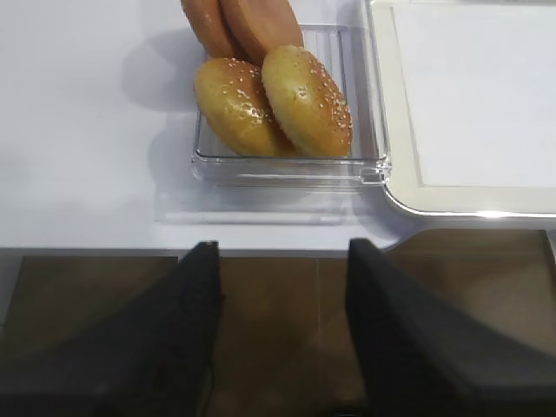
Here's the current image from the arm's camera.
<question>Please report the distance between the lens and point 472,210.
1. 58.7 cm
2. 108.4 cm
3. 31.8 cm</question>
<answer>3</answer>
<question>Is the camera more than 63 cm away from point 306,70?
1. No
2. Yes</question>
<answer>1</answer>
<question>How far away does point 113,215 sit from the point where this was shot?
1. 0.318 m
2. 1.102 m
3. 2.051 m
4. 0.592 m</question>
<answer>1</answer>
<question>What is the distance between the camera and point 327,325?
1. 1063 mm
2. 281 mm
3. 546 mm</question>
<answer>1</answer>
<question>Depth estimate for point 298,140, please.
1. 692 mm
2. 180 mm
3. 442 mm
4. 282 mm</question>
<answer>4</answer>
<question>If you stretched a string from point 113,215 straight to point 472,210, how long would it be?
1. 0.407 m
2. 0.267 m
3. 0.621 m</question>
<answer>2</answer>
